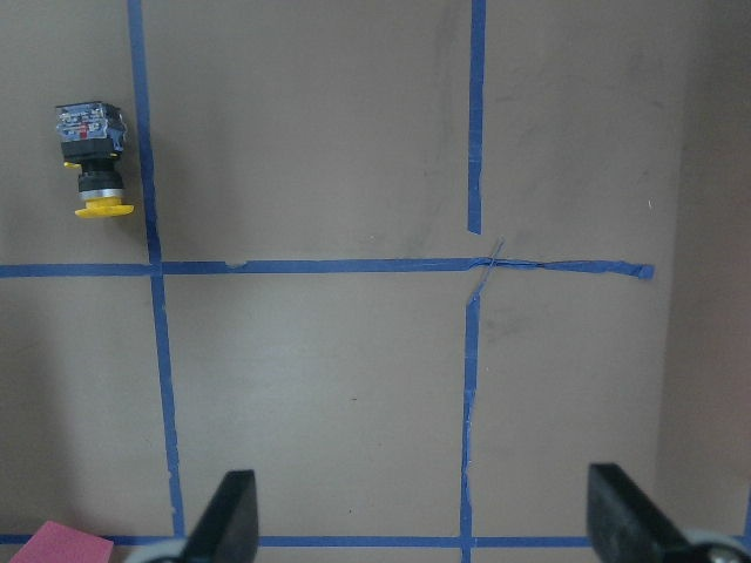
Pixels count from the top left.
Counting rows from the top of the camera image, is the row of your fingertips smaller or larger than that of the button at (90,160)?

larger

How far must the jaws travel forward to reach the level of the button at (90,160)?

approx. 22.4 cm

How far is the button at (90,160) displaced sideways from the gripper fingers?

21.1 cm to the left

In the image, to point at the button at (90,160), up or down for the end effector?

up

